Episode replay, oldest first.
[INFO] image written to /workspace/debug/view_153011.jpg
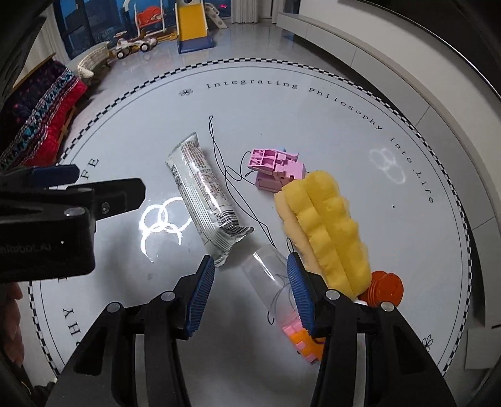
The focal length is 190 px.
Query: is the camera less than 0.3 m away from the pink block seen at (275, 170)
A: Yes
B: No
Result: A
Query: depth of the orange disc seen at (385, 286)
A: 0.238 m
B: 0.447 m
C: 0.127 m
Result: C
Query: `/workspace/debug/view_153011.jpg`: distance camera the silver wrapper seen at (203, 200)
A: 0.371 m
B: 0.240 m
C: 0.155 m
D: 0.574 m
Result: C
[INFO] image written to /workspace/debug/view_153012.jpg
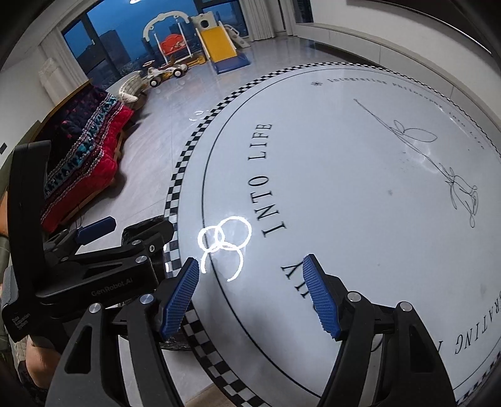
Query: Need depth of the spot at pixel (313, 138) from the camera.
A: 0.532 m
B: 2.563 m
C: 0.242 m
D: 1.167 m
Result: C
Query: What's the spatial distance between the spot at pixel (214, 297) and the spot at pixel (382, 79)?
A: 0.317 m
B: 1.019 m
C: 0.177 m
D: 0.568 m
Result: D
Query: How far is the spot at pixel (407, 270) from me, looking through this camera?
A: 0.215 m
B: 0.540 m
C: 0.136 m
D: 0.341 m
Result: C
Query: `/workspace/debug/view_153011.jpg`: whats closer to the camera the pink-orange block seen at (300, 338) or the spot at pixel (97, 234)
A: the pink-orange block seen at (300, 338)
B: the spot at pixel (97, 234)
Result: A
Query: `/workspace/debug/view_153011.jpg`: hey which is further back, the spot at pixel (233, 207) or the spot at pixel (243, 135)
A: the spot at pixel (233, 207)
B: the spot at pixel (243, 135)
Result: B
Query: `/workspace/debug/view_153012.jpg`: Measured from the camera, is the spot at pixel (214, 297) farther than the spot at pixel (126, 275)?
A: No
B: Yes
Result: B
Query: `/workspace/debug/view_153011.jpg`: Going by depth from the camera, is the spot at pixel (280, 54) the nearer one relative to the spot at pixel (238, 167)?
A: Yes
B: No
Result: B
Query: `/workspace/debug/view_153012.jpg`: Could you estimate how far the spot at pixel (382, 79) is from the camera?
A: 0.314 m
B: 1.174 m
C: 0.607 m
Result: A
